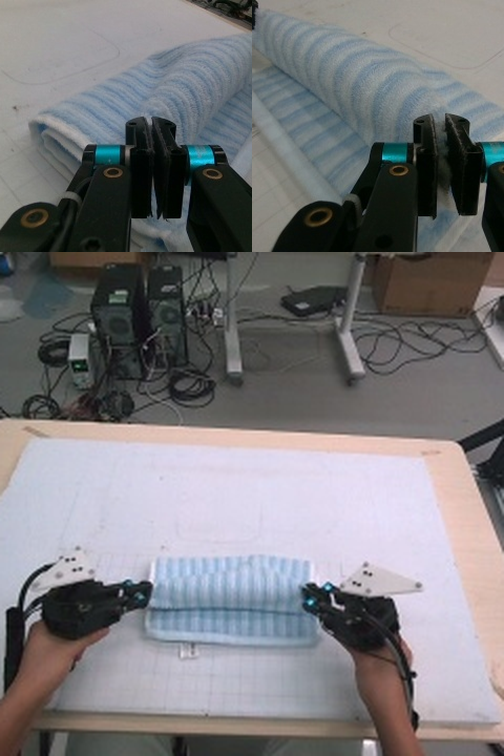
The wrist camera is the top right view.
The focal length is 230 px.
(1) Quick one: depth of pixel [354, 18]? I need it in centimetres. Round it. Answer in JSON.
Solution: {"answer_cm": 35}
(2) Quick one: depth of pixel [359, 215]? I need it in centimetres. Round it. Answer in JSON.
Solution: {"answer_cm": 7}
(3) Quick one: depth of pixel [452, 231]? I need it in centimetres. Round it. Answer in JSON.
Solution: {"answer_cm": 12}
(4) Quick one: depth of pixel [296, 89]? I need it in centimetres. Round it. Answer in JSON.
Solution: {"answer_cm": 25}
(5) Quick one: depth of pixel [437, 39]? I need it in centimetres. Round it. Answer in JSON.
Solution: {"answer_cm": 28}
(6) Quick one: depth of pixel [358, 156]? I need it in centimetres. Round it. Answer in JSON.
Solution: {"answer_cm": 18}
